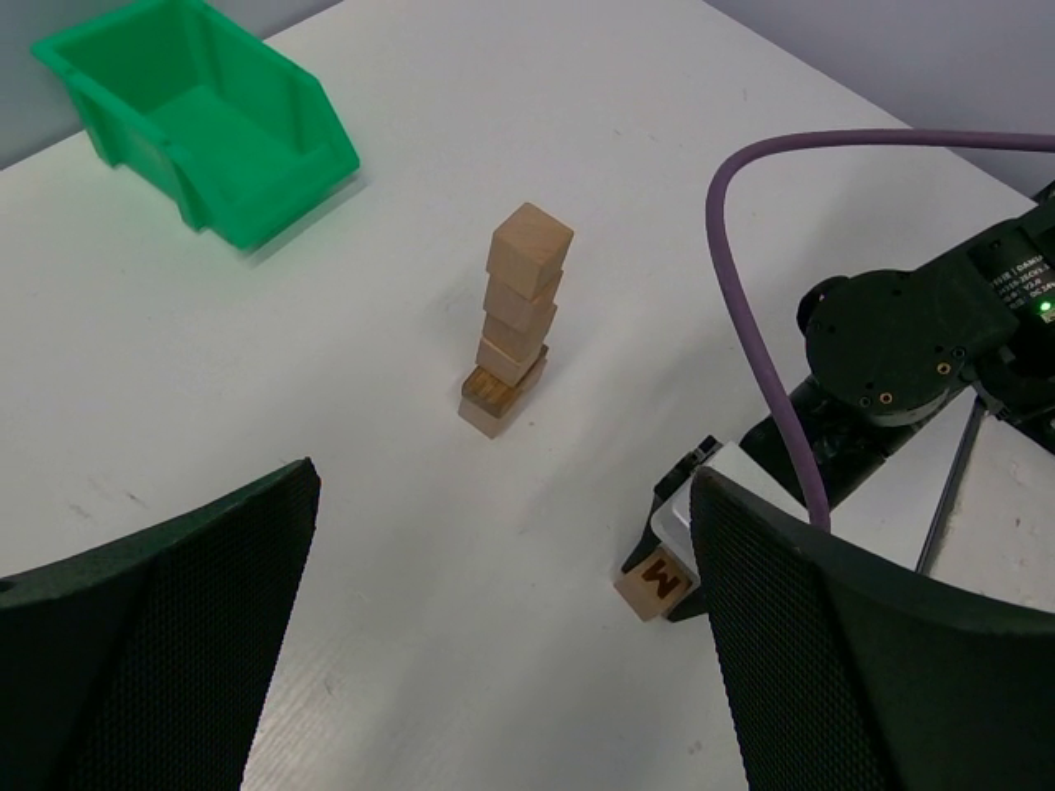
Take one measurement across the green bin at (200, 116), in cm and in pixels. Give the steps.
Actual size ≈ 13.2 cm
Edges: (143, 177), (252, 34)
Size in pixels = √((252 - 143)² + (177 - 34)²) = 180 px
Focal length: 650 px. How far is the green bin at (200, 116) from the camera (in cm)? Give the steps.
Depth = focal length × actual size / size in pixels = 650 × 13.2 / 180 = 47.7 cm
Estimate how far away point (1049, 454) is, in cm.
52.7
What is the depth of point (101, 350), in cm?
41.5
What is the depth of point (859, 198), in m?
0.642
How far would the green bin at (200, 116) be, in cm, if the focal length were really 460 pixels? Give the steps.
Depth = focal length × actual size / size in pixels = 460 × 13.2 / 180 = 33.7 cm
